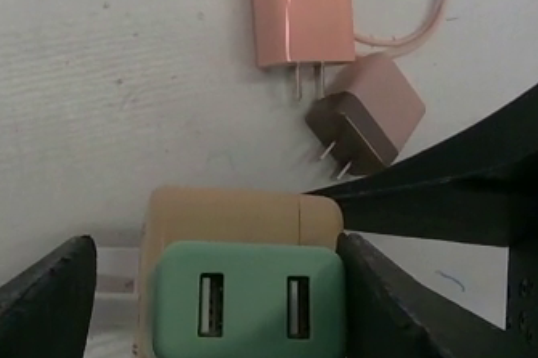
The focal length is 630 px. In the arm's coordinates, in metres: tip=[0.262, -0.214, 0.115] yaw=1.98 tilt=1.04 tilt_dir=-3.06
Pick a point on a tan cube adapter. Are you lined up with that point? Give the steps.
Tan cube adapter: pixel (182, 212)
Spot straight below the gripper: (216, 244)
Gap right in the image ≈ 0.003 m
Gap up in the image ≈ 0.007 m
Image right, in the arm's axes = (cos(yaw), sin(yaw)) = (cos(1.98), sin(1.98)) = (-0.398, 0.917)
Image up, in the arm's axes = (-sin(yaw), cos(yaw)) = (-0.917, -0.398)
Move = gap right · image right + gap up · image up = 0.003 · (-0.398, 0.917) + 0.007 · (-0.917, -0.398) = (-0.008, 0.000) m
Target = tip + move = (0.262, -0.214) + (-0.008, 0.000) = (0.254, -0.214) m
Distance to move = √((-0.008)² + 0.000²) = 0.008 m
Lined up (within 0.02 m)? 0.008 < 0.02, so yes
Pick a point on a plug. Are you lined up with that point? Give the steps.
Plug: pixel (371, 111)
Spot straight below the gripper: (216, 244)
Gap right in the image ≈ 0.117 m
Gap up in the image ≈ 0.053 m
Image right, in the arm's axes = (cos(yaw), sin(yaw)) = (cos(1.98), sin(1.98)) = (-0.398, 0.917)
Image up, in the arm's axes = (-sin(yaw), cos(yaw)) = (-0.917, -0.398)
Move = gap right · image right + gap up · image up = 0.117 · (-0.398, 0.917) + 0.053 · (-0.917, -0.398) = (-0.095, 0.086) m
Target = tip + move = (0.262, -0.214) + (-0.095, 0.086) = (0.167, -0.128) m
Distance to move = √((-0.095)² + 0.086²) = 0.128 m
Lined up (within 0.02 m)? 0.128 ≥ 0.02, so no
